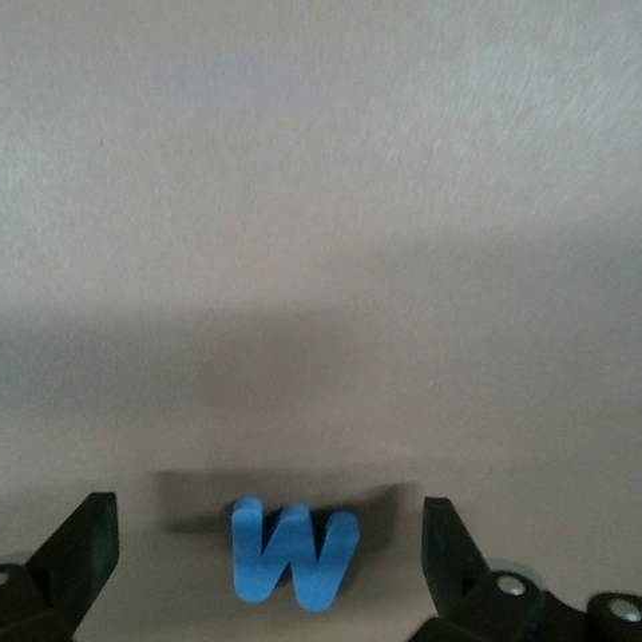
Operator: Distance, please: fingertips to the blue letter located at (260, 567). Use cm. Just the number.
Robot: 1.5
